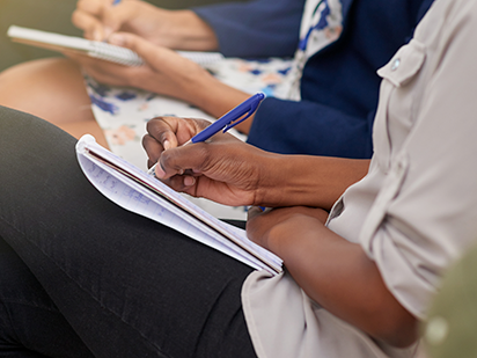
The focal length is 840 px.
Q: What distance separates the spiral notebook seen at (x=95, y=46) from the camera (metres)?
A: 0.930 metres
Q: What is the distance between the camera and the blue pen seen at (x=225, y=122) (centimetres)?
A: 68.5 centimetres
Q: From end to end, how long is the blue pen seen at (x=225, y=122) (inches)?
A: 4.5 inches
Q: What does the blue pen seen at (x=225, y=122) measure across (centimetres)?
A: 1.2 centimetres
